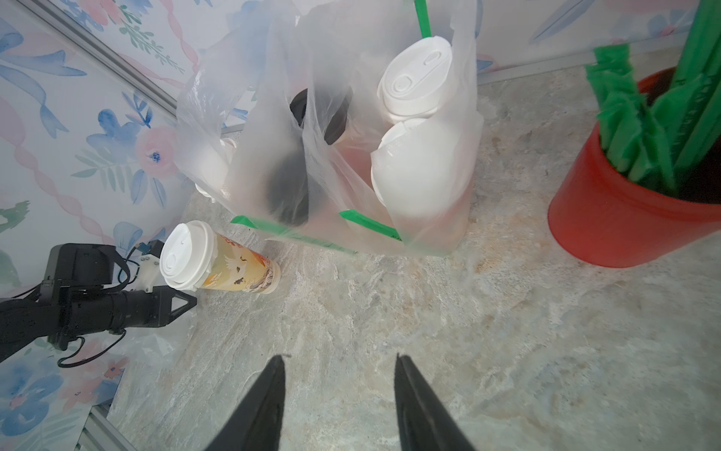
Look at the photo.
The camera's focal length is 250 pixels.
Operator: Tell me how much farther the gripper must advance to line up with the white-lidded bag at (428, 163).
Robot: 10.5 cm
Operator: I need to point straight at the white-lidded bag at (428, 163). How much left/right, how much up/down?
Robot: Right by 5.4 cm / up by 4.7 cm
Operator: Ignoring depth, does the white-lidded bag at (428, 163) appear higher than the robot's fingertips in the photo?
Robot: Yes
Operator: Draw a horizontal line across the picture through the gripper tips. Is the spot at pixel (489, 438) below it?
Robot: Yes
